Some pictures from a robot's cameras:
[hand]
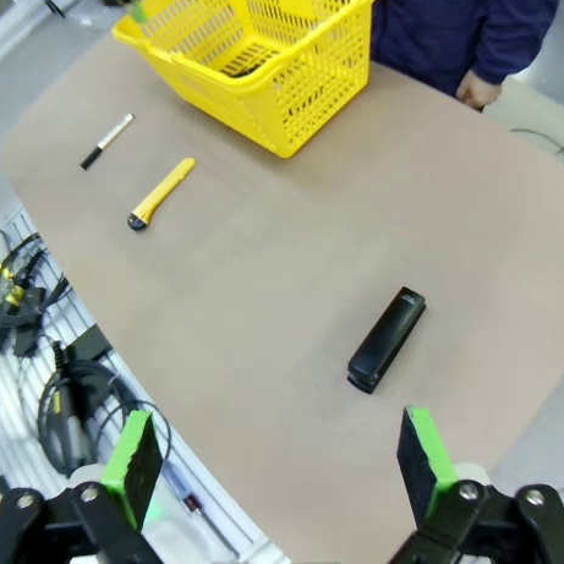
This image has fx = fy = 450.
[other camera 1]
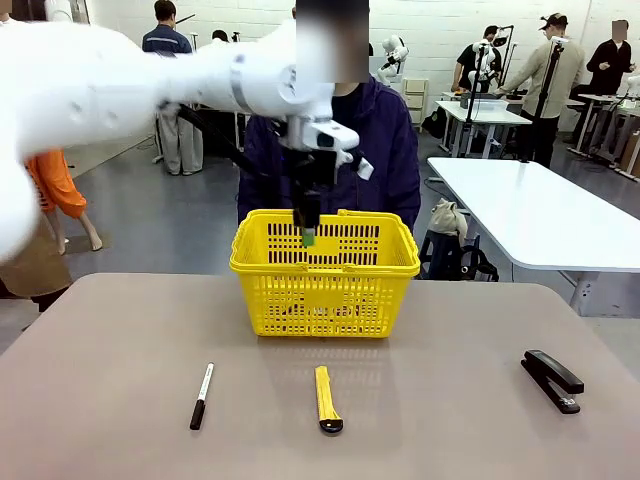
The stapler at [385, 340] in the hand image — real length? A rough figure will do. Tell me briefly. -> Best guess, 5 inches.
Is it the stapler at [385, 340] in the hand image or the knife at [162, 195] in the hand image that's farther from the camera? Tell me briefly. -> the knife
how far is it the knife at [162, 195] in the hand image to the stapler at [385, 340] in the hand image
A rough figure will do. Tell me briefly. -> Best guess: 17 inches.
